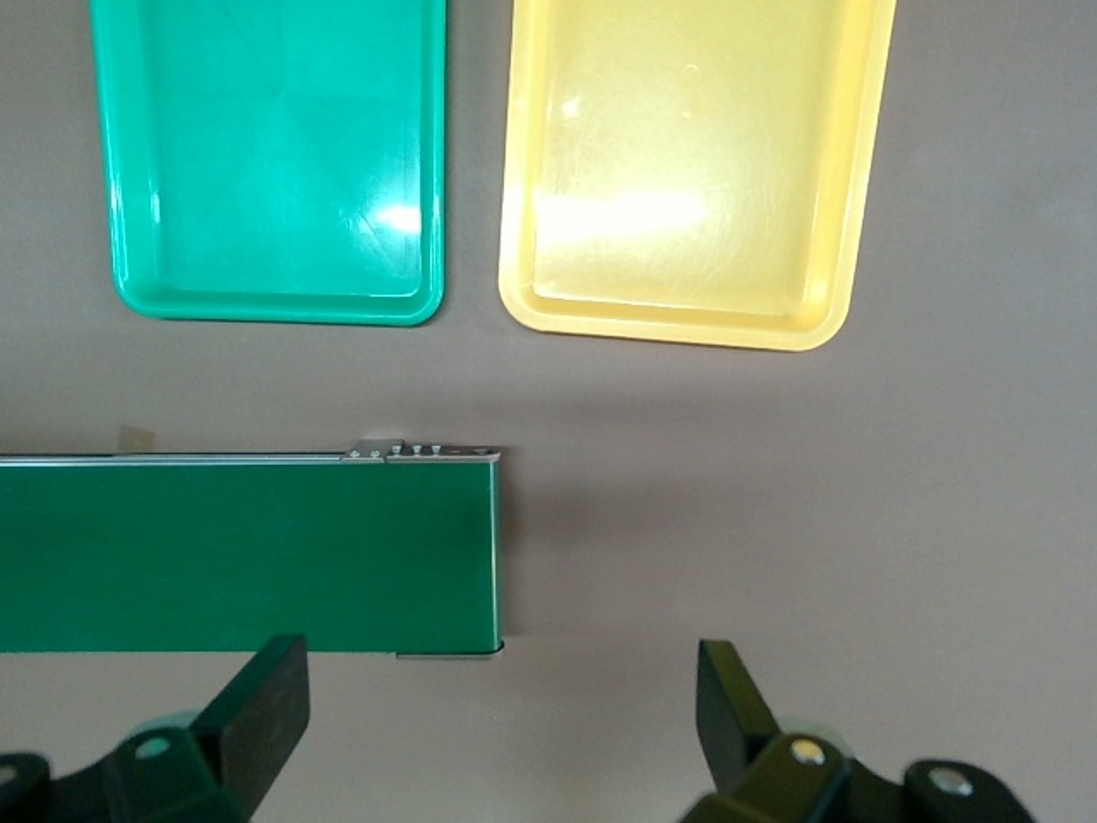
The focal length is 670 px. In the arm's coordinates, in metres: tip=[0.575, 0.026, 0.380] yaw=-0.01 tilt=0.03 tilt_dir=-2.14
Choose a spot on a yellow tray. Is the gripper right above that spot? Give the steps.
Yellow tray: pixel (695, 162)
Spot straight below the gripper: (543, 419)
Offset right in the picture ≈ 0.119 m
Offset up in the picture ≈ 0.199 m
Picture right, in the arm's axes = (cos(yaw), sin(yaw)) = (cos(-0.01), sin(-0.01)) = (1.000, -0.010)
Picture up, in the arm's axes = (-sin(yaw), cos(yaw)) = (0.010, 1.000)
Move = offset right × picture right + offset up × picture up = 0.119 × (1.000, -0.010) + 0.199 × (0.010, 1.000) = (0.121, 0.198) m
New position = tip + move = (0.575, 0.026) + (0.121, 0.198) = (0.696, 0.224) m
Length of the move = √(0.121² + 0.198²) = 0.232 m
Lined up (within 0.02 m)? 0.232 ≥ 0.02, so no
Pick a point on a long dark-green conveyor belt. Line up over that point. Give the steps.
Long dark-green conveyor belt: pixel (240, 549)
Spot straight below the gripper: (543, 419)
Offset right in the picture ≈ -0.224 m
Offset up in the picture ≈ -0.085 m
Picture right, in the arm's axes = (cos(yaw), sin(yaw)) = (cos(-0.01), sin(-0.01)) = (1.000, -0.010)
Picture up, in the arm's axes = (-sin(yaw), cos(yaw)) = (0.010, 1.000)
Move = offset right × picture right + offset up × picture up = -0.224 × (1.000, -0.010) + (-0.085) × (0.010, 1.000) = (-0.225, -0.083) m
New position = tip + move = (0.575, 0.026) + (-0.225, -0.083) = (0.350, -0.057) m
Length of the move = √((-0.225)² + (-0.083)²) = 0.240 m
Lined up to begin with (within 0.02 m)? 0.240 ≥ 0.02, so no
